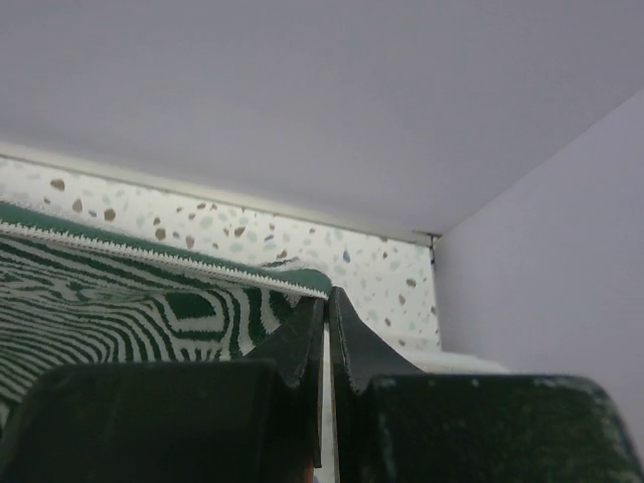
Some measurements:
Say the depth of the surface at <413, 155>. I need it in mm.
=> ~564 millimeters
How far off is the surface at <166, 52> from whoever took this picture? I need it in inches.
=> ~16.6 inches
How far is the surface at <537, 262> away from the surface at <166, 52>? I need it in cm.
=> ~53.7 centimeters
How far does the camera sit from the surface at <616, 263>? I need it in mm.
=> ~451 millimeters
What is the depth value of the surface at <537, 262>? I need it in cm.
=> ~55.2 centimeters
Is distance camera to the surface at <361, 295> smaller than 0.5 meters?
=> No
